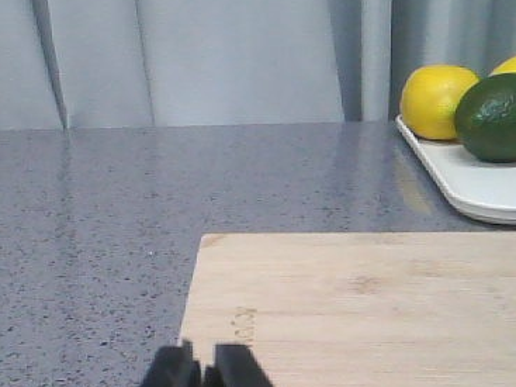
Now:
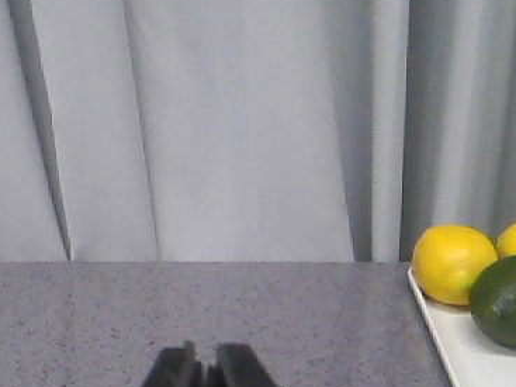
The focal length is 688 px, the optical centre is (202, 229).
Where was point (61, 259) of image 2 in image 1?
[56, 126]
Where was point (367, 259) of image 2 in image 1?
[357, 117]
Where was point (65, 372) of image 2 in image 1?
[64, 194]
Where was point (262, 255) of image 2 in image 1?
[254, 119]
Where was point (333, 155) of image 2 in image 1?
[323, 10]
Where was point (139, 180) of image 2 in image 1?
[132, 42]
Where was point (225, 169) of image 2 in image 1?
[217, 29]
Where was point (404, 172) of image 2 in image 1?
[392, 30]
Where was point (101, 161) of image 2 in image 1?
[94, 22]
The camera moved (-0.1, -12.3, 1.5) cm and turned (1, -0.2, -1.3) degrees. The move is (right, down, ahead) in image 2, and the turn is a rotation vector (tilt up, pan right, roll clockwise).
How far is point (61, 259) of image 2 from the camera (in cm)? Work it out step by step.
Same point in image 1: (56, 126)
Lens distortion: small
Without the rotation = (56, 126) rotated by (-1, 0.2, 1.3) degrees = (61, 135)
Parallax in y = 135 - 259 = -124 px
Pixels from centre = 135 - 229 = -94 px
Depth = (focal length × move down - pixels from centre × move ahead) / parallax = (688 × (-12.3) - (-94) × 1.5) / (-124) = (-8462.4 - (-141)) / (-124) = -8321.4 / (-124) = 67.1 cm
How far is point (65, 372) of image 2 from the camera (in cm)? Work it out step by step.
Same point in image 1: (64, 194)
Lens distortion: small
Without the rotation = (64, 194) rotated by (-1, 0.2, 1.3) degrees = (67, 203)
Parallax in y = 203 - 372 = -169 px
Pixels from centre = 203 - 229 = -26 px
Depth = (focal length × move down - pixels from centre × move ahead) / parallax = (688 × (-12.3) - (-26) × 1.5) / (-169) = (-8462.4 - (-39)) / (-169) = -8423.4 / (-169) = 49.8 cm
